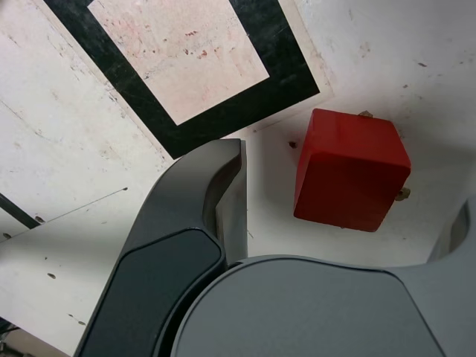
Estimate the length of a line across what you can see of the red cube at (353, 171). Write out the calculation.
Real size: about 5.4 cm
Edge pixels: (342, 227), (364, 117)
Size in the image = sqrt((364 - 342)^2 + (227 - 117)^2) = 112 px
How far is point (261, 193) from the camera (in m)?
0.188
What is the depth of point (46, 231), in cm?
27.2
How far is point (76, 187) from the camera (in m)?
0.222
